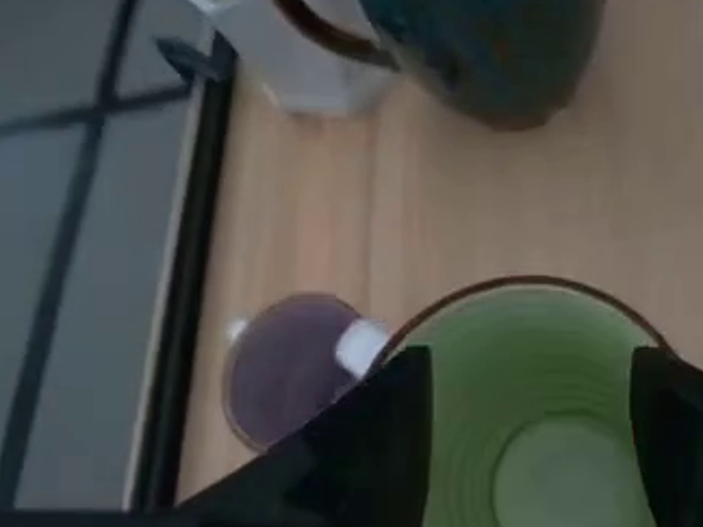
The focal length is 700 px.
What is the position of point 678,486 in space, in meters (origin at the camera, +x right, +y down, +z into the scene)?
(0.040, 0.028, 0.082)

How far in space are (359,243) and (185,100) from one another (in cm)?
158.9

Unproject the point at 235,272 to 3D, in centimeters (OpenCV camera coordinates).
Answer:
(-8.2, 0.6, 53.9)

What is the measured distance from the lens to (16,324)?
1847mm

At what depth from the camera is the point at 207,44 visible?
63.6 centimetres

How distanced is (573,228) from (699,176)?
0.06 metres

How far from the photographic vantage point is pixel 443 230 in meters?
0.31

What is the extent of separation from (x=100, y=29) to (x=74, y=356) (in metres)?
1.08

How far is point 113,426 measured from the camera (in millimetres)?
1589

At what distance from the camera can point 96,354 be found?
1699mm

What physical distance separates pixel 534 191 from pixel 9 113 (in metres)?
2.26

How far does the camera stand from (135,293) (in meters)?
1.74

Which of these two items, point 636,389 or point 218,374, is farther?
point 218,374

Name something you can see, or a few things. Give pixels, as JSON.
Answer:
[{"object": "green mug", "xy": [528, 463]}]

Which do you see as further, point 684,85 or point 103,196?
point 103,196

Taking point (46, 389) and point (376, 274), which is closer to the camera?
point (376, 274)

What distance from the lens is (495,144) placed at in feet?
1.05

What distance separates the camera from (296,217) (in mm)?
537
